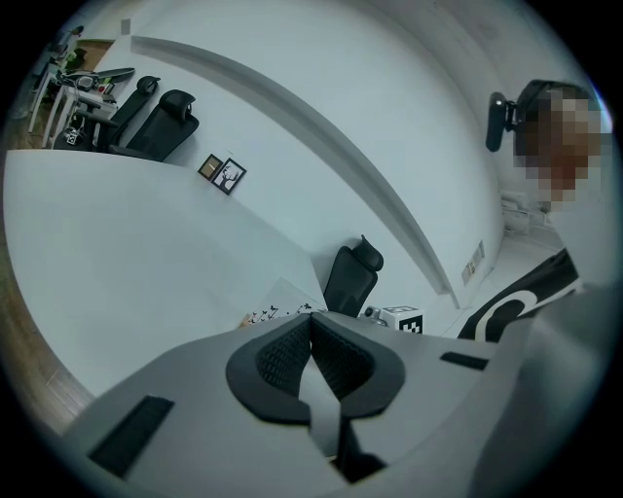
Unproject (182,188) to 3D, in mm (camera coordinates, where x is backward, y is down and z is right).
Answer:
(-493, -259, -563)

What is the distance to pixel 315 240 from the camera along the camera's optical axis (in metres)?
1.051

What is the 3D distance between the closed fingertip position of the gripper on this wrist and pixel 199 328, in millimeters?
216

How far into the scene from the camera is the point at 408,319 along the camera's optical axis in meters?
0.177

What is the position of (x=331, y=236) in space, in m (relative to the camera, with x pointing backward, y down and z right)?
(-1.053, -0.076, 0.143)

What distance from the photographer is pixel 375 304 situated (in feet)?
4.349

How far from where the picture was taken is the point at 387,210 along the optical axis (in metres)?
1.032

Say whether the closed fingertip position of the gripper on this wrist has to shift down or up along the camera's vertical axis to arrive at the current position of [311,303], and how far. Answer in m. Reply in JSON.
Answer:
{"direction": "down", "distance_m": 0.035}

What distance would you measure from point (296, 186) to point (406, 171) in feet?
2.471

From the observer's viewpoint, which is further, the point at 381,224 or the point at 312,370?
the point at 381,224

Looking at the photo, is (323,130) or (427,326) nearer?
(323,130)

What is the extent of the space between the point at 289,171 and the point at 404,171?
30.20 inches

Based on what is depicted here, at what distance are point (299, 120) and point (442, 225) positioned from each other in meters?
1.375

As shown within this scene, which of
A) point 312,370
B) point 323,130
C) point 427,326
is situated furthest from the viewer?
point 427,326

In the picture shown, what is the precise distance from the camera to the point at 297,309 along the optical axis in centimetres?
21.6

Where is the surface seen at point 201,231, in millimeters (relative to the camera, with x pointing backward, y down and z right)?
(-398, -52, -348)

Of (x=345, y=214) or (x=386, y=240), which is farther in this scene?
(x=386, y=240)

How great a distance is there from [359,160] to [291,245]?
707mm

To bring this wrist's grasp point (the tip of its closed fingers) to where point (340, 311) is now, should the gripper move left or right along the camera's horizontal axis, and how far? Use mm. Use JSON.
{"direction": "right", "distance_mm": 195}

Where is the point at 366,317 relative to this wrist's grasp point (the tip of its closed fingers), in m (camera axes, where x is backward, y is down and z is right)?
(-0.126, 0.071, 0.089)

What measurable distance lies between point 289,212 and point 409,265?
1.172 m

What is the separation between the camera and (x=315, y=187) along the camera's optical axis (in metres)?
0.935

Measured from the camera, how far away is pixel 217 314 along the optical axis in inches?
9.08

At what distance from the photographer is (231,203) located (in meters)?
0.793

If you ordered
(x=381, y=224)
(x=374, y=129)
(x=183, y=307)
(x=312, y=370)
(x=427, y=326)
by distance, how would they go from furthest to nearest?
1. (x=427, y=326)
2. (x=381, y=224)
3. (x=374, y=129)
4. (x=312, y=370)
5. (x=183, y=307)

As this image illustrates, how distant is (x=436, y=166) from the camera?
0.850 meters

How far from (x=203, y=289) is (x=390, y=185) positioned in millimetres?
1051
